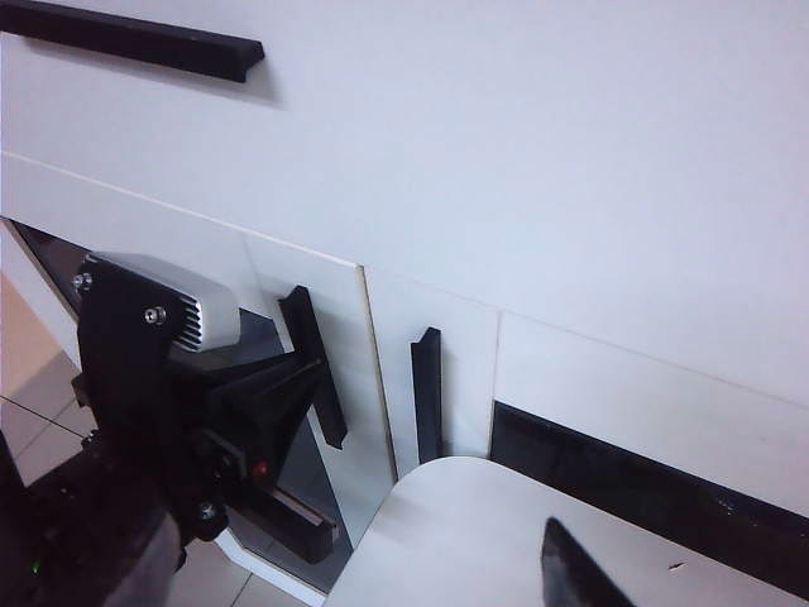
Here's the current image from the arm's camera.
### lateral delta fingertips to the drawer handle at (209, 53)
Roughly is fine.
left 7 centimeters

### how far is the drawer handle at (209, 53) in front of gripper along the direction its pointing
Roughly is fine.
16 centimeters

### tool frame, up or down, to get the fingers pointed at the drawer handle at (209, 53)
up

